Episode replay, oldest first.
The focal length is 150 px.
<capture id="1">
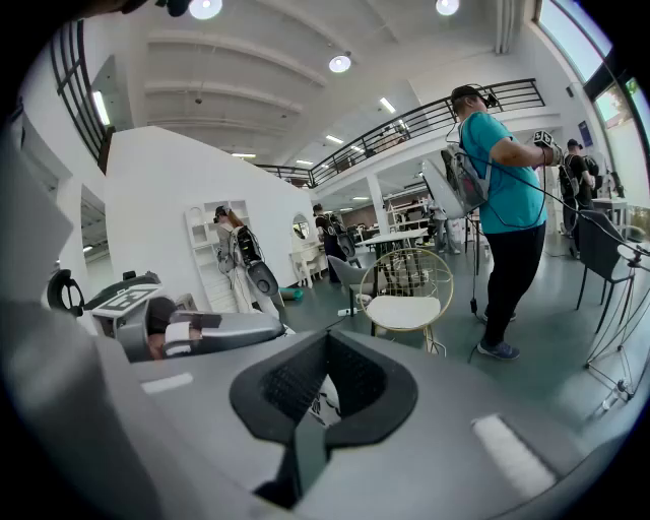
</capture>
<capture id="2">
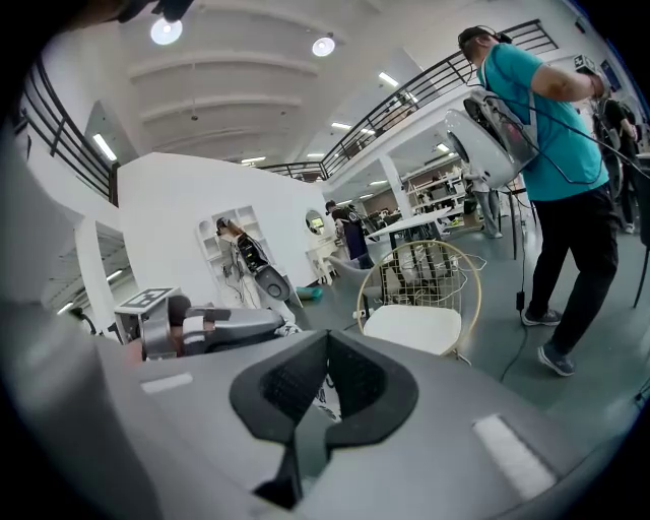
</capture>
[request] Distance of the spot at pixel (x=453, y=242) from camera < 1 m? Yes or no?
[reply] no
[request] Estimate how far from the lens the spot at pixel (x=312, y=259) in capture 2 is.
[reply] 2.85 m
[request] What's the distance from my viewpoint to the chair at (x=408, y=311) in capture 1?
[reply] 0.70 m
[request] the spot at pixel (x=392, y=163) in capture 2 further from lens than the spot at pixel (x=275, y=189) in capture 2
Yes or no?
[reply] yes
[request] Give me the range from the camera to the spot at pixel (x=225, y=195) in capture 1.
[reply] 2.05 m
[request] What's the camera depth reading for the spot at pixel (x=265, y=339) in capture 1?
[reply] 0.11 m
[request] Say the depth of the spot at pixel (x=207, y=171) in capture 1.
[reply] 1.85 m
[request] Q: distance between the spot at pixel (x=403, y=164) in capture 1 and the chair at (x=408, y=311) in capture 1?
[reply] 4.10 m
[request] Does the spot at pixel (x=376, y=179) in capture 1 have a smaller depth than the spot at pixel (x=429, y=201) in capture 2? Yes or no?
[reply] no
